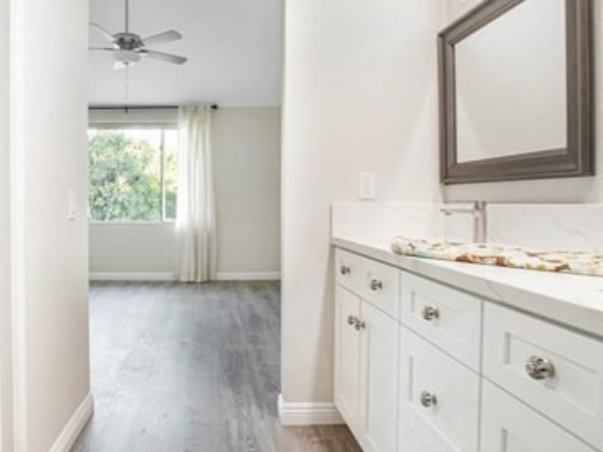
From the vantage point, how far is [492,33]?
1922 mm

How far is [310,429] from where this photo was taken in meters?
2.12

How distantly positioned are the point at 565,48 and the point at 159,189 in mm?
5493

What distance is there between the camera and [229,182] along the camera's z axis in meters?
6.41

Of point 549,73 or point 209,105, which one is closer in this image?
point 549,73

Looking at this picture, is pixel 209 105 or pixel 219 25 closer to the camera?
pixel 219 25

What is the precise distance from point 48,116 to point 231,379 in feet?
5.74

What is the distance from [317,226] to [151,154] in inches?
186

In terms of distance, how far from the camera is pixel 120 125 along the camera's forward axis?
19.9 ft

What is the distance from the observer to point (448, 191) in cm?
224

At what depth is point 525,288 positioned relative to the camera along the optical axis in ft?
2.89

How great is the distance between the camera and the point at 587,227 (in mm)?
1480

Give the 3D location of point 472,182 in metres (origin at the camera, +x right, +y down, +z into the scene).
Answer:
(0.67, -0.17, 2.05)

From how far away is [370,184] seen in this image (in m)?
2.22

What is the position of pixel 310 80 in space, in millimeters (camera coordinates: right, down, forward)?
(22, -665, 2167)

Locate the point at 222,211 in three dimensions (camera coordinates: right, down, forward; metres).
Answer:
(-1.14, -0.21, 6.40)

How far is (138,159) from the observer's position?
20.4 ft

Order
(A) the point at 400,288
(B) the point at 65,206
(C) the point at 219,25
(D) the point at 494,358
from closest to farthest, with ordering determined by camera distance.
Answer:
(D) the point at 494,358, (A) the point at 400,288, (B) the point at 65,206, (C) the point at 219,25

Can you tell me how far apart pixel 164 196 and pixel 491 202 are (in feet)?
16.9

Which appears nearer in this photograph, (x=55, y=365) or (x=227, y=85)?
(x=55, y=365)

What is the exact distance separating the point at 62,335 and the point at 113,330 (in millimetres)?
2016

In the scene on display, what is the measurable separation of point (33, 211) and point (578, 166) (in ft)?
5.59

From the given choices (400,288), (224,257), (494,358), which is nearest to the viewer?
(494,358)
